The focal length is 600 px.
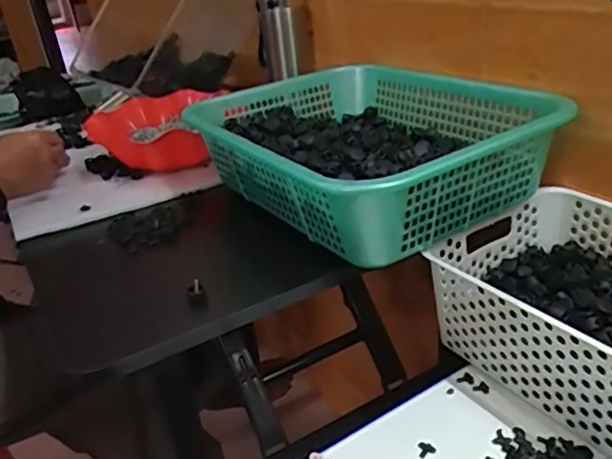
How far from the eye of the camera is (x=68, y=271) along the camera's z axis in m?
0.715

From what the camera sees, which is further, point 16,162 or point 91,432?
point 91,432

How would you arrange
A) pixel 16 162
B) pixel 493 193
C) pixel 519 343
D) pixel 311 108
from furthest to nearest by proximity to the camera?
pixel 311 108 → pixel 16 162 → pixel 493 193 → pixel 519 343

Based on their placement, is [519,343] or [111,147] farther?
[111,147]

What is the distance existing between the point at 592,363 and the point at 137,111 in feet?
2.389

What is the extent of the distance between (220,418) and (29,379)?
2.442 ft

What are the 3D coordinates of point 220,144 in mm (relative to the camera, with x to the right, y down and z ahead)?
(-96, -96, 671)

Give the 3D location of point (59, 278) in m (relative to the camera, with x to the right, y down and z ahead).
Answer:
(-0.302, 0.060, 0.732)

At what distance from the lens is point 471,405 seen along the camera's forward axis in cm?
53.7

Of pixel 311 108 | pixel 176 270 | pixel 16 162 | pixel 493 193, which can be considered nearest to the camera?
pixel 493 193

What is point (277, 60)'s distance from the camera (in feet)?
3.090

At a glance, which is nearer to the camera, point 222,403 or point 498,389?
point 498,389

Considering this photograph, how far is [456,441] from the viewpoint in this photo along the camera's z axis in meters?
0.496

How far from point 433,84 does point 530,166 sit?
0.209m

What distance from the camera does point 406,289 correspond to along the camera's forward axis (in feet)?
3.821

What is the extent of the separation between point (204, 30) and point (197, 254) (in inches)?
20.86

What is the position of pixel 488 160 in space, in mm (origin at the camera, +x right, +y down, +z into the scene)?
(165, -62, 540)

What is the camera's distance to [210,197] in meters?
0.753

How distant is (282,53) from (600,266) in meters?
0.575

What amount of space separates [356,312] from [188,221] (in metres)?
0.231

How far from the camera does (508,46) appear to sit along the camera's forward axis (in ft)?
2.138

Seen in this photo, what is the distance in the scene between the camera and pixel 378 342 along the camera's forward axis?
0.725 meters

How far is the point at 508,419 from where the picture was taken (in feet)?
1.698
